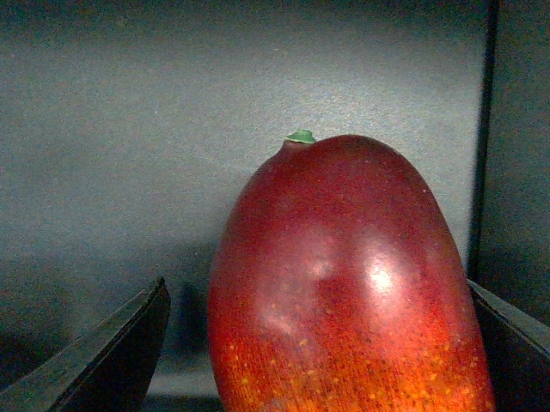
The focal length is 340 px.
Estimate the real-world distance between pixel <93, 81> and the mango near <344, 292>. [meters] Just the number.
0.110

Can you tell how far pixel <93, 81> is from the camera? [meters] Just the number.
0.117

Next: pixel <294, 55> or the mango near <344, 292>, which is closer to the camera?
mango near <344, 292>

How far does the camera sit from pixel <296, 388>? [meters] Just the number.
0.064

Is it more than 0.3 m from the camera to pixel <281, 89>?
No.

